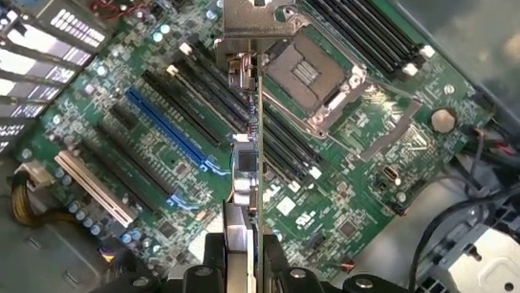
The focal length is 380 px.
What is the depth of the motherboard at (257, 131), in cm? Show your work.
Real size ≈ 29.0 cm
Endpoints: (123, 15), (376, 234)
Size in pixels = √((376 − 123)² + (234 − 15)²) = 335 px
Depth = focal length × real size / size in pixels = 380 × 29.0 / 335 = 32.9 cm
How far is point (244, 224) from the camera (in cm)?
13.8
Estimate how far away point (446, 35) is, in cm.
29.3
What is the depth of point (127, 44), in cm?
32.8
